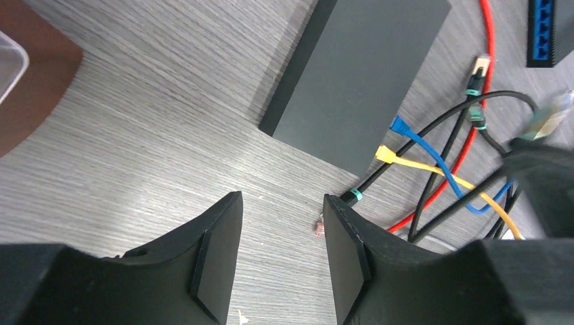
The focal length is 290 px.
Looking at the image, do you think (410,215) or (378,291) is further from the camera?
(410,215)

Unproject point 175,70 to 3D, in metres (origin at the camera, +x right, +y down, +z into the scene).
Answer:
(-0.069, -0.057, 0.179)

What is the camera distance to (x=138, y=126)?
0.180 m

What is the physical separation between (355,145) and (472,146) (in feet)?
0.712

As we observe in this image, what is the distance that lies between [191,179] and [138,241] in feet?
0.188

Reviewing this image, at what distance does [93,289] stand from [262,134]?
0.186 meters

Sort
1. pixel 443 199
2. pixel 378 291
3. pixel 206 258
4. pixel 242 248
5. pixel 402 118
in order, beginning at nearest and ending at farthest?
1. pixel 378 291
2. pixel 206 258
3. pixel 242 248
4. pixel 402 118
5. pixel 443 199

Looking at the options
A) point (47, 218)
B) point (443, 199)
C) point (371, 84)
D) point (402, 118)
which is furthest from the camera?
point (443, 199)

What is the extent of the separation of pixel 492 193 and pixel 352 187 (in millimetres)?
278

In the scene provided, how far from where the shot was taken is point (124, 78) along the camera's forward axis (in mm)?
168

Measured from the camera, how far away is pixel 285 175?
0.245 m

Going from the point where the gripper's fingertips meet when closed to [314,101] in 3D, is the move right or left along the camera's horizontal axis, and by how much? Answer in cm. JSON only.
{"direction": "right", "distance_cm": 2.2}

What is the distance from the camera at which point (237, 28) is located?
0.188 meters

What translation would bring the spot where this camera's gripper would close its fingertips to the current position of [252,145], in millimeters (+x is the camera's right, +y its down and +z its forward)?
(-23, -31, 72)

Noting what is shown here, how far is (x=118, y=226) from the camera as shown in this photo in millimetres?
194

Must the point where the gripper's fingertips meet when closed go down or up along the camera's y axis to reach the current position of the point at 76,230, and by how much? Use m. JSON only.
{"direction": "down", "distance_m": 0.024}

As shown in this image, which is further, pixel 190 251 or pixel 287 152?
pixel 287 152

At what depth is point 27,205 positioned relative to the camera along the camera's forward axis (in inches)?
6.56

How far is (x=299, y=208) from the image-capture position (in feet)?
0.862

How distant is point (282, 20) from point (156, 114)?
105 millimetres

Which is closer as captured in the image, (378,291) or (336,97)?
(378,291)

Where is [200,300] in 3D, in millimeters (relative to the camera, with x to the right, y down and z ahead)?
(-23, 37, 78)

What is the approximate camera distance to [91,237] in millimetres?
188

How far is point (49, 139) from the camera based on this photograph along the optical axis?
161mm

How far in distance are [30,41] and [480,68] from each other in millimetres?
358

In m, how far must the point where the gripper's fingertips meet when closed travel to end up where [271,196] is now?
0.095

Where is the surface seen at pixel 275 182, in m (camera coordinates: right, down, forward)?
(-0.010, 0.016, 0.241)
